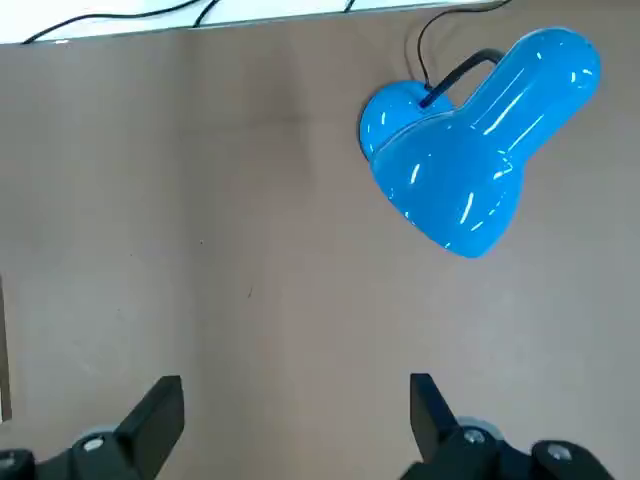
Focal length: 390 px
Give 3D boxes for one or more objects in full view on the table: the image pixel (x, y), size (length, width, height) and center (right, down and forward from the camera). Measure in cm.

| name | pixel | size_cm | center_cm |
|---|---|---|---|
| blue desk lamp | [456, 175] | [21.7, 10.2, 35.0] | [10.0, -10.6, 37.9] |

